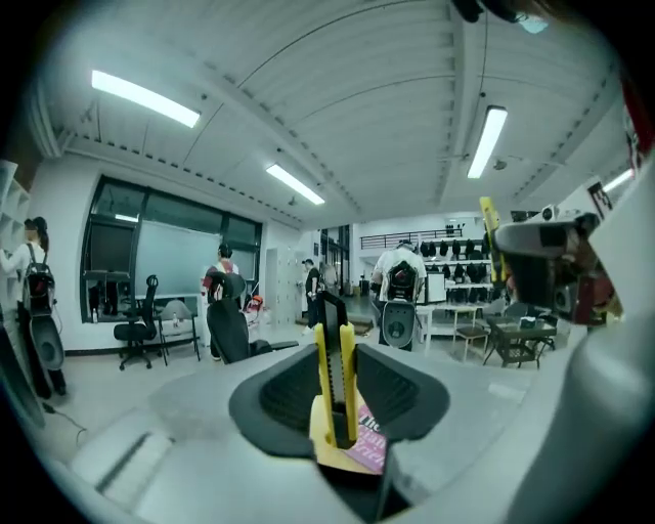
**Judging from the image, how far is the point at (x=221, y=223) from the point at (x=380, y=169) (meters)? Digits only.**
3.29

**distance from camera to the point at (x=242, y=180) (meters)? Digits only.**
2.36

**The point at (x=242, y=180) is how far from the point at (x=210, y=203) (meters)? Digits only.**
0.86

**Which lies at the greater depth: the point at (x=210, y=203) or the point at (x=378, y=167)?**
point at (x=210, y=203)

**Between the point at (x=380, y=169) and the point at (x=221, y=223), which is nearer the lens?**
point at (x=380, y=169)

